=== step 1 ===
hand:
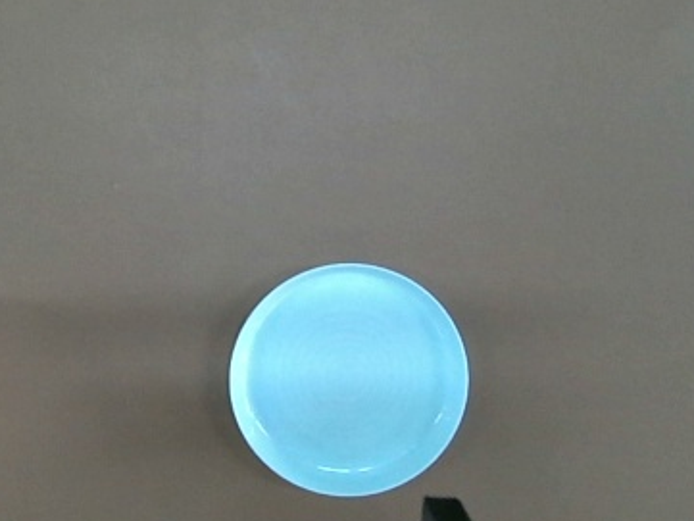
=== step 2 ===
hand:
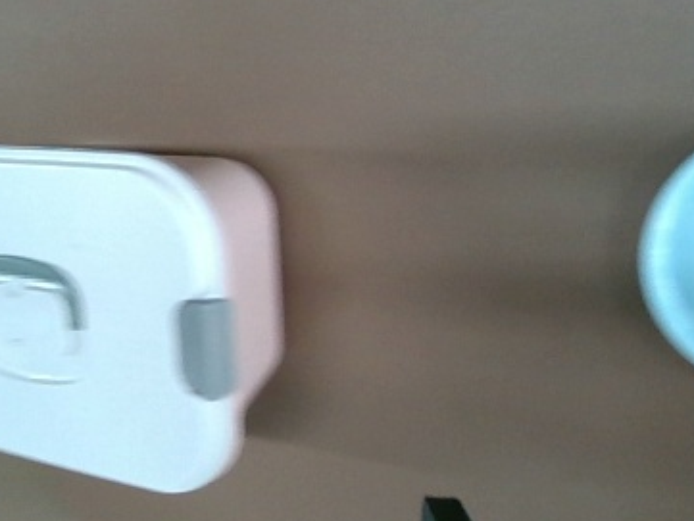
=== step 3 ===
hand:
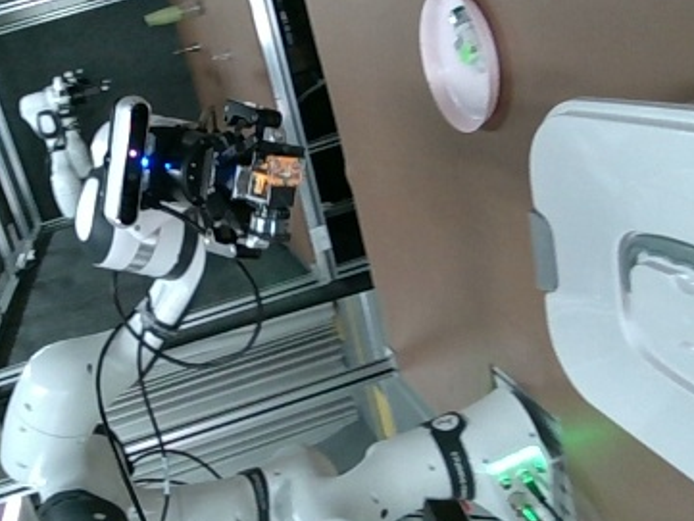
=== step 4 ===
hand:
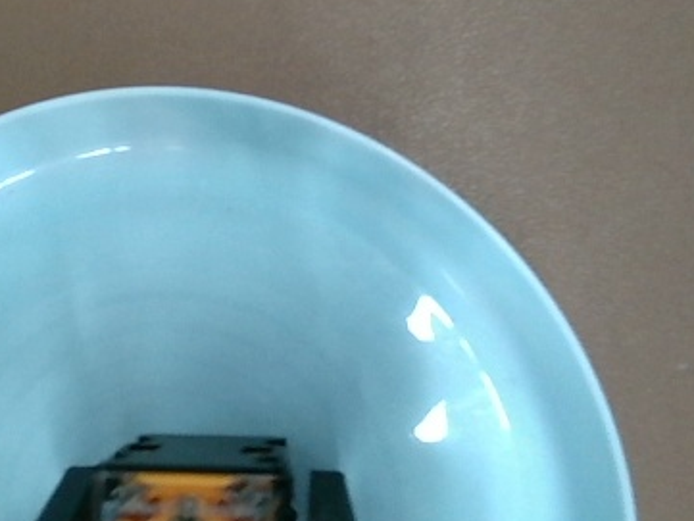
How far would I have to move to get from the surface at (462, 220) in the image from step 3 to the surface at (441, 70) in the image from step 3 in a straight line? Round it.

24 centimetres

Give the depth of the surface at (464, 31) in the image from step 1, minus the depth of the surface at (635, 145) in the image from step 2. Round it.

9 centimetres

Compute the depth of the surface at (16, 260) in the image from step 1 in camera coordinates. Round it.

57 centimetres

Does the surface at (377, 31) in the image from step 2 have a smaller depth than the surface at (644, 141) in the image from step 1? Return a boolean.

true

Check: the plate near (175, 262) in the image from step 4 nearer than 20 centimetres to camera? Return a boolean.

true

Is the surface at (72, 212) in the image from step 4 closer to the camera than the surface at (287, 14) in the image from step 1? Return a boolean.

true

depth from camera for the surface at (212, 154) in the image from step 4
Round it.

15 centimetres

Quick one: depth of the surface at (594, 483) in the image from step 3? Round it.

101 centimetres

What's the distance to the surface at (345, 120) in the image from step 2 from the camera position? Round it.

55 centimetres

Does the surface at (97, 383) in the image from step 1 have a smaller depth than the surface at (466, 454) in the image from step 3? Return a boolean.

true

